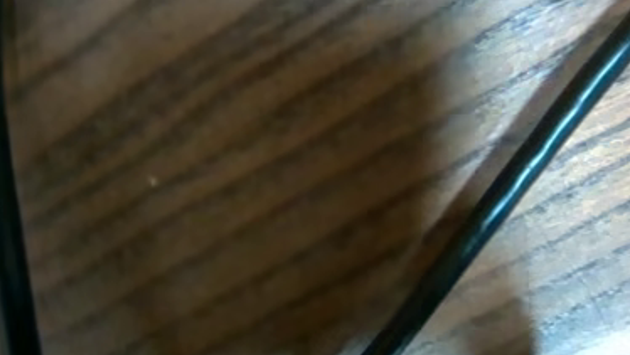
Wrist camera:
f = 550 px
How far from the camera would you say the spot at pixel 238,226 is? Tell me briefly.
Around 9.0 centimetres.
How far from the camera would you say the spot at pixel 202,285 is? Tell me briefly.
Around 9.3 centimetres.
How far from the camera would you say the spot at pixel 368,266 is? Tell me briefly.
Around 9.1 centimetres.
